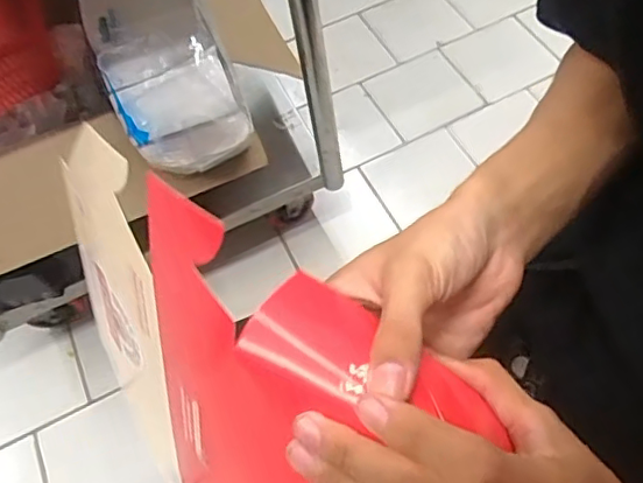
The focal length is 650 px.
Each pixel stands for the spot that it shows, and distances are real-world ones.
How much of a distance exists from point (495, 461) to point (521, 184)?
0.179m

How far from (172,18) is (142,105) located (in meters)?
0.126

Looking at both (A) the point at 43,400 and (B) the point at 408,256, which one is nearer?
(B) the point at 408,256

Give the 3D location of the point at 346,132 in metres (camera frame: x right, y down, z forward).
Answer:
(0.054, -0.225, 1.327)

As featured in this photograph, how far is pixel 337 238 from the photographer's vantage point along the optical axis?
4.047 feet

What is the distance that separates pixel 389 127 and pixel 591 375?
3.051ft

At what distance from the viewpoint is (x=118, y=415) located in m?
1.117

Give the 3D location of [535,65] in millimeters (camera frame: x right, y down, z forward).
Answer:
(454, -372, 1340)

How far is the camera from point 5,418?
111.9 cm

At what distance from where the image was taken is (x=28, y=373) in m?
1.142

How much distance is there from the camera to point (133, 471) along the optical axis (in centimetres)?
111.9

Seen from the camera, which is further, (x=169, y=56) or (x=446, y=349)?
(x=169, y=56)

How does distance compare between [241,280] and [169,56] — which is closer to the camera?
[169,56]

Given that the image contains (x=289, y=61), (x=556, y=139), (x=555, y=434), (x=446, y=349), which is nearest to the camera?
(x=555, y=434)

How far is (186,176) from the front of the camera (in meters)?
0.885

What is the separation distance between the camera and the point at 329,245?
123.1 centimetres

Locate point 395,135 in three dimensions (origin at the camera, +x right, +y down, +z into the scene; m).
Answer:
(0.152, -0.215, 1.305)

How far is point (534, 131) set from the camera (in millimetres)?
395

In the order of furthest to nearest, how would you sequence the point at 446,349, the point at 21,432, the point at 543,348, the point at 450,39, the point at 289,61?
the point at 450,39 > the point at 289,61 > the point at 21,432 > the point at 543,348 > the point at 446,349

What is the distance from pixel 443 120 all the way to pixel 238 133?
1.979 ft

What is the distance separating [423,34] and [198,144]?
2.666 feet

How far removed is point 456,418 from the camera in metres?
0.323

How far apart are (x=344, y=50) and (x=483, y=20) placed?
32.9 centimetres
